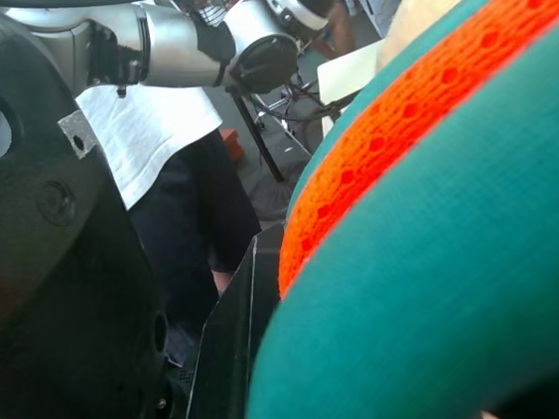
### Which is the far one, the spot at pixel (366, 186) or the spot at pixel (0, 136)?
The spot at pixel (0, 136).

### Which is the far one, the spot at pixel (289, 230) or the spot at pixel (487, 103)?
The spot at pixel (289, 230).

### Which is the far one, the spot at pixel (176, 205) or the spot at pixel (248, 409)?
The spot at pixel (176, 205).

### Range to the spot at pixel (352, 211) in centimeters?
Approx. 6.3 centimeters.

